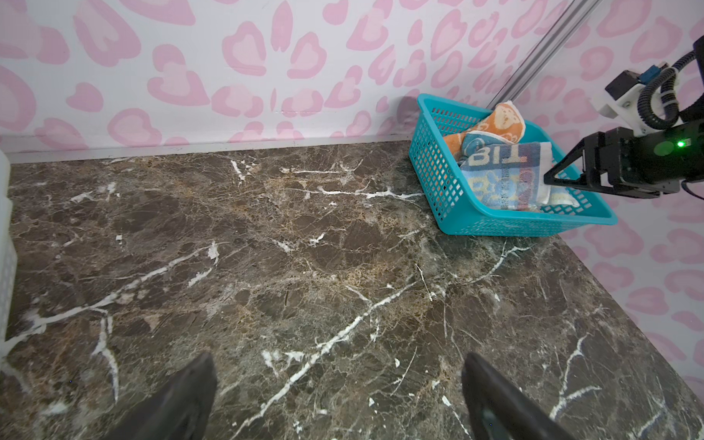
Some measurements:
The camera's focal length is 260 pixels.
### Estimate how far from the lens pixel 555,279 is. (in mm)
approximately 509 millimetres

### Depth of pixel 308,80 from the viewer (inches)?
approximately 16.0 inches

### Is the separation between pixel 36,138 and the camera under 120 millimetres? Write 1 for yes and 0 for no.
0

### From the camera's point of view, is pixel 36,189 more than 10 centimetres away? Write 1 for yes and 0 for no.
1

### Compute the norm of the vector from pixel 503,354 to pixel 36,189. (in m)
approximately 0.605 metres

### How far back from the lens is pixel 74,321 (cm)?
approximately 21.8 centimetres

